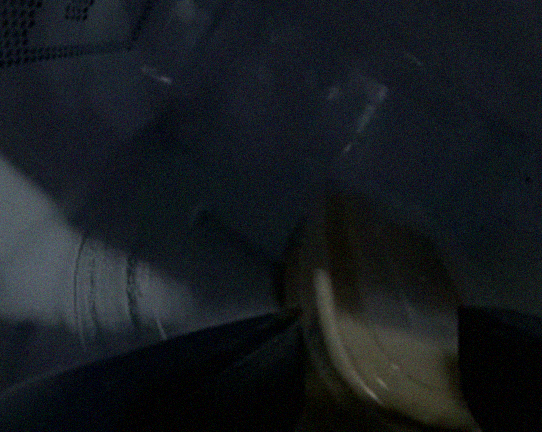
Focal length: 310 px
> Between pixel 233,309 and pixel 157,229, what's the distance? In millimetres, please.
58 millimetres
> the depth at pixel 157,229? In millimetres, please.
170 millimetres
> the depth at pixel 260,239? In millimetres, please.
210 millimetres
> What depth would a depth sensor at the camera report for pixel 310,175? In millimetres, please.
298 millimetres
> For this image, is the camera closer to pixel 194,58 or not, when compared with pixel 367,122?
Yes
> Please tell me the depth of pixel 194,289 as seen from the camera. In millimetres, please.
150 millimetres
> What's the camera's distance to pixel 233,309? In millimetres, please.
152 millimetres
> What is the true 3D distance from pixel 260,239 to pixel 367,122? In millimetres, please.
159 millimetres
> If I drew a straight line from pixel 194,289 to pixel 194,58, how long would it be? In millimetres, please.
178 millimetres
